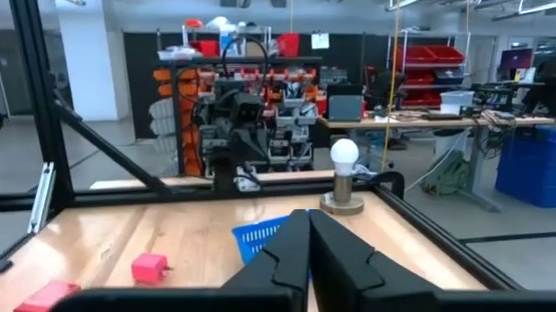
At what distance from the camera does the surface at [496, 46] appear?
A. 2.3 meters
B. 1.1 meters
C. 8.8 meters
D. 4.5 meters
D

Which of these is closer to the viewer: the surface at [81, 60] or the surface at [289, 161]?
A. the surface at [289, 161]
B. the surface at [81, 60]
A

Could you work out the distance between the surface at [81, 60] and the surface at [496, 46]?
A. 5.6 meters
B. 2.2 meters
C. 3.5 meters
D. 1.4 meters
A

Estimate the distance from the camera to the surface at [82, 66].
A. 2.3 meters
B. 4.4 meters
B

